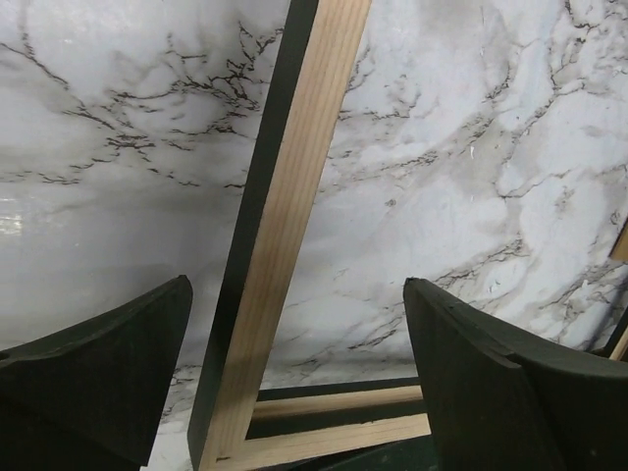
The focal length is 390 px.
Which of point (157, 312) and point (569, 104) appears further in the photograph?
point (569, 104)

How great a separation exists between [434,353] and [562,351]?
41mm

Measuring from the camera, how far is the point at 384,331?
0.721ft

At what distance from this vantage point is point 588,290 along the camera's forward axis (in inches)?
11.26

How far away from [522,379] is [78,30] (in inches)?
6.00

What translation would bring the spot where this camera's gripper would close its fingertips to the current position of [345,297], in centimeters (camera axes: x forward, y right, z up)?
(5.1, 2.2, -1.1)

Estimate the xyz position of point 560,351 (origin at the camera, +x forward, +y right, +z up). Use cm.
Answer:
(7.9, 5.1, -2.3)

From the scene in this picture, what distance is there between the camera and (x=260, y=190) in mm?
111

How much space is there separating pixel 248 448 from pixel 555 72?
0.751 feet

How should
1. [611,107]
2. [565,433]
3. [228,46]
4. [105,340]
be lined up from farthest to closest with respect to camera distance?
[611,107] > [228,46] > [105,340] > [565,433]

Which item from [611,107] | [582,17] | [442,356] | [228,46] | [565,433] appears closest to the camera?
[565,433]

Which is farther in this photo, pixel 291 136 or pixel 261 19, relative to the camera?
pixel 261 19

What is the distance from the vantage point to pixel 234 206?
0.521 feet

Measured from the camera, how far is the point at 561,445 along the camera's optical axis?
63 mm

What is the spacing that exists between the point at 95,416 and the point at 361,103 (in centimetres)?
14.2

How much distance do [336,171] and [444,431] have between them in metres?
0.11

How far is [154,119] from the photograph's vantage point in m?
0.14

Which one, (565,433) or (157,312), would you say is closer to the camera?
(565,433)

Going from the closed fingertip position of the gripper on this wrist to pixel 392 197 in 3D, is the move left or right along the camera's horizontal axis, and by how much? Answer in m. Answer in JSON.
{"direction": "right", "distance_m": 0.043}

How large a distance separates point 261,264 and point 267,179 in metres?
0.03

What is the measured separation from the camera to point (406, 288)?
150 millimetres

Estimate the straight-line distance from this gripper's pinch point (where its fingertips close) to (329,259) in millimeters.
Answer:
41

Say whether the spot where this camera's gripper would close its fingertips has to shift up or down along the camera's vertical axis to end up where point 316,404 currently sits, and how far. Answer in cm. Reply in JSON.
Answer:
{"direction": "down", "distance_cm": 5.4}

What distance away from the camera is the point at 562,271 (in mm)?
264

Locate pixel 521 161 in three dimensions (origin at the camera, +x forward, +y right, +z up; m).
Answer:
(0.210, 0.113, 0.044)

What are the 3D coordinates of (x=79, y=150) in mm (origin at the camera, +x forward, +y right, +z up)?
(131, -81, 31)

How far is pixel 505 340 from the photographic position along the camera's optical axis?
0.281 ft
